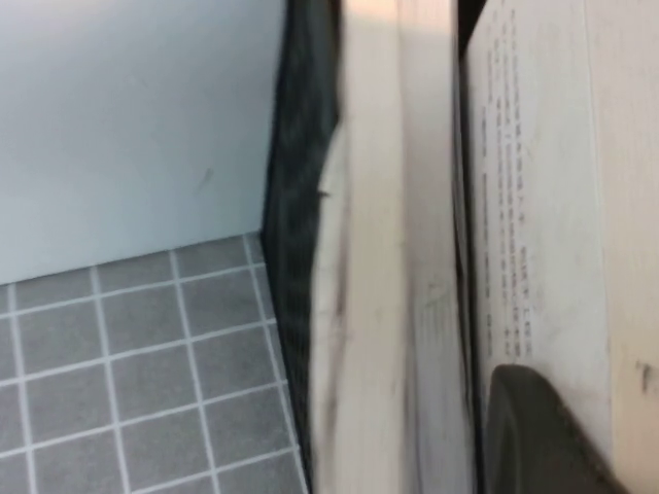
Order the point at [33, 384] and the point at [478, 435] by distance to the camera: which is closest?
point at [478, 435]
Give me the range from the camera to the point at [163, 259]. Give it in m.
0.453
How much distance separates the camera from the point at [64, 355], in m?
0.418
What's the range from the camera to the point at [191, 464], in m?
0.401
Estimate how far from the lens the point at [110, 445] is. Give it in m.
0.399
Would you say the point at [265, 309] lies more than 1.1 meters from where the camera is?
No.
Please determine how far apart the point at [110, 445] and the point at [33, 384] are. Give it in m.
0.065
